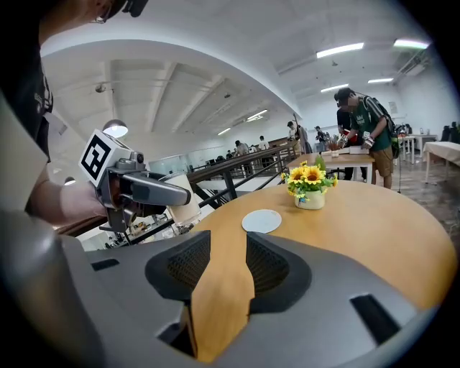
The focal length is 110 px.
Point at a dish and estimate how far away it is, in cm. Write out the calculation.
Position in the image: (262, 221)
Edges: (241, 221), (281, 221)
Apparent size = 281 - 241 = 40 px
True size ~ 15.4 cm
Distance = focal length * true size / apparent size = 110 * 15.4 / 40 = 42.4 cm
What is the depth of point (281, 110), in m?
4.836
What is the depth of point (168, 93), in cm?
275.4
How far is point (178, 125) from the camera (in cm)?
513.9
